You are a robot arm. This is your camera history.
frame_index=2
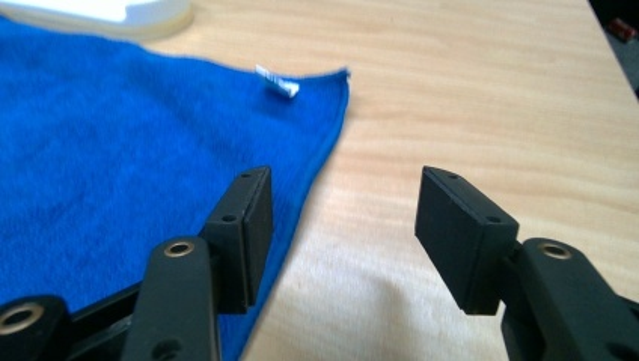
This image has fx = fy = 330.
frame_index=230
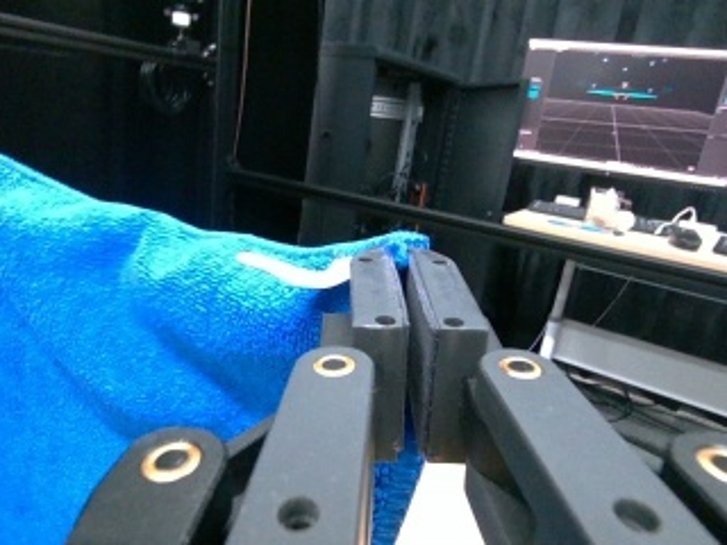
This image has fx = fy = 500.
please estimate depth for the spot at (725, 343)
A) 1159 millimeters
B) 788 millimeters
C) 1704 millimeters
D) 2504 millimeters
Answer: C
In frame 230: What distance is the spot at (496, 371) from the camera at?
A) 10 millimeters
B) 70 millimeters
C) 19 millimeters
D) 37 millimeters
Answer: B
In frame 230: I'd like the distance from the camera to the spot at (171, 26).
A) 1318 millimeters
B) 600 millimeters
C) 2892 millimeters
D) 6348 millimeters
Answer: A
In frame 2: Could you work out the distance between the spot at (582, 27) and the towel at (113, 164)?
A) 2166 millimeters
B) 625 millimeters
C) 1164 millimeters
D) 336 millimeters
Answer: D
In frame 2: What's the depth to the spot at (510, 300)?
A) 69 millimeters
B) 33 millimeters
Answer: A
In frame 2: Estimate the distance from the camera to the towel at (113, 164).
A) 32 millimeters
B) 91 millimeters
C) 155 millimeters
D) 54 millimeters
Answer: C
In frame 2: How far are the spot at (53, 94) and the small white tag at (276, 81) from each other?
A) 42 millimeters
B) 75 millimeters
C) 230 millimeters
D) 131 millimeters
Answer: D
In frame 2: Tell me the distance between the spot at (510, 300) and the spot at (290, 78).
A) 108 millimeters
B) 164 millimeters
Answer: B
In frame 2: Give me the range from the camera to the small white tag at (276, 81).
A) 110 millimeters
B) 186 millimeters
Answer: B
